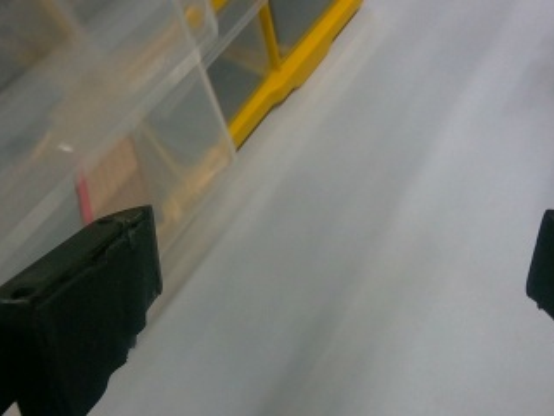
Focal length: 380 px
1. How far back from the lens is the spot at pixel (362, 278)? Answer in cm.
24.3 centimeters.
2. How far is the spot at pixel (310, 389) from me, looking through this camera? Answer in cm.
21.9 centimeters.
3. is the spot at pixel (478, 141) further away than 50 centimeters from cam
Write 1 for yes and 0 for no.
0
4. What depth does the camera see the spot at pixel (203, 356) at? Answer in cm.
23.8 centimeters.
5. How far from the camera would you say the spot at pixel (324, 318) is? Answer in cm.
23.6 centimeters.
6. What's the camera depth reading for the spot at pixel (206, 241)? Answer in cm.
27.3 centimeters.
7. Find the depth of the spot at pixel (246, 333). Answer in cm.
24.0 centimeters.
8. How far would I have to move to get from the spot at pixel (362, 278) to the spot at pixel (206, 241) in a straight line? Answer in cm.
11.2 centimeters.
